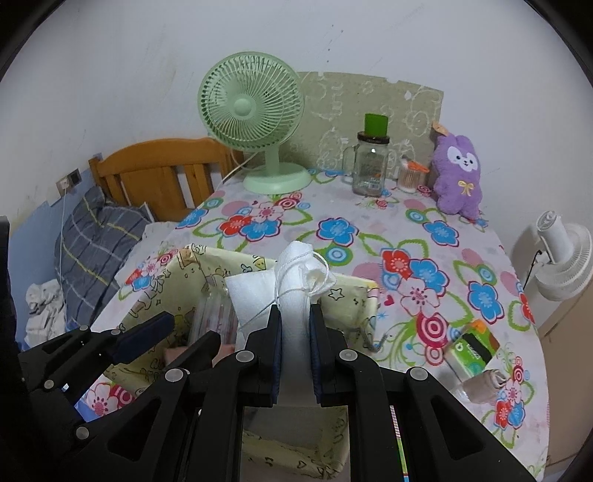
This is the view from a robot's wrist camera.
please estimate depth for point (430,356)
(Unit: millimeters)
about 213 mm
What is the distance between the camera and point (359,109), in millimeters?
about 483 mm
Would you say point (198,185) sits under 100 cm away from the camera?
yes
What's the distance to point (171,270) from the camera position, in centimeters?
about 20.2 cm
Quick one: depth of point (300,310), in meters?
about 0.107 m
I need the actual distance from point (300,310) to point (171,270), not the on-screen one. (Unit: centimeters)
about 15.7 cm
